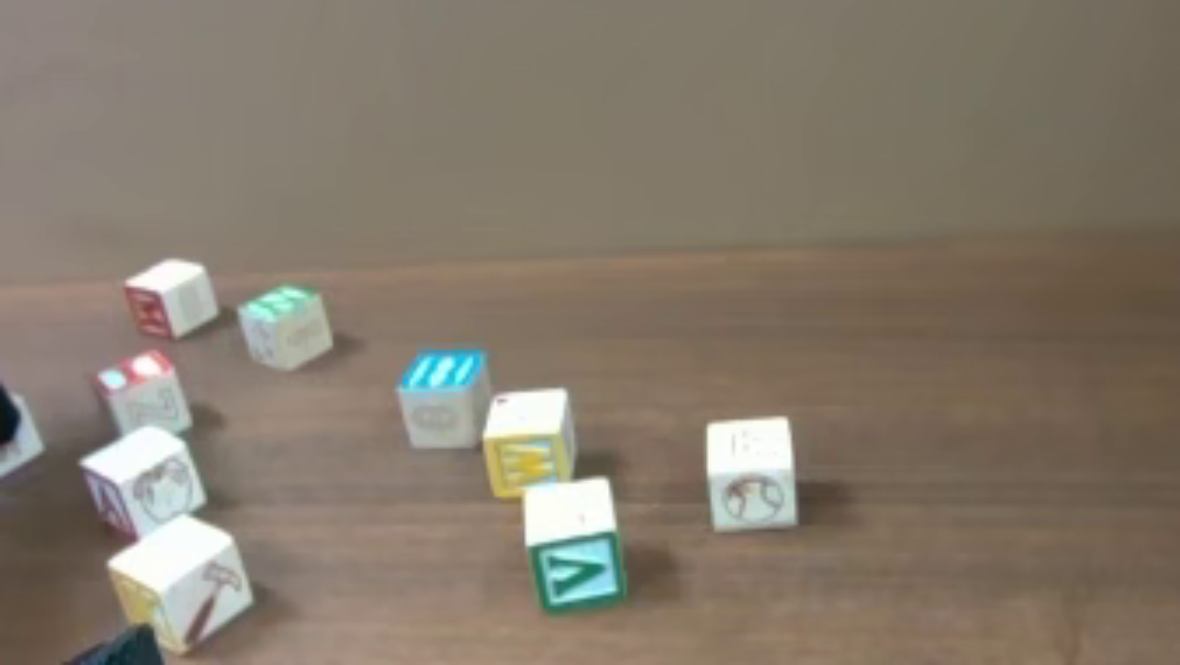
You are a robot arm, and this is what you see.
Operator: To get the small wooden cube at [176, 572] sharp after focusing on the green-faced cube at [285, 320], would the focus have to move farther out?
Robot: no
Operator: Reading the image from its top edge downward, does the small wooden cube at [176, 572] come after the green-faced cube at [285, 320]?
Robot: yes
